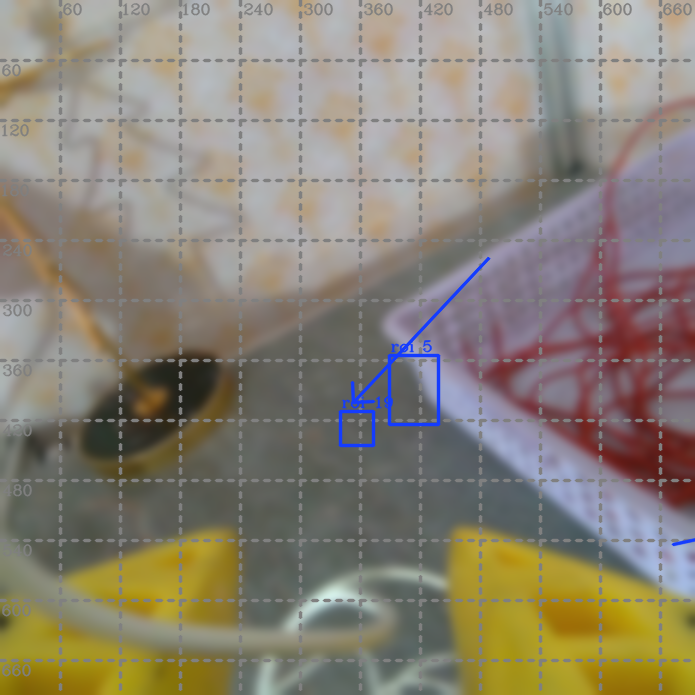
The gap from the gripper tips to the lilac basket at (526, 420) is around 20.8 centimeters.
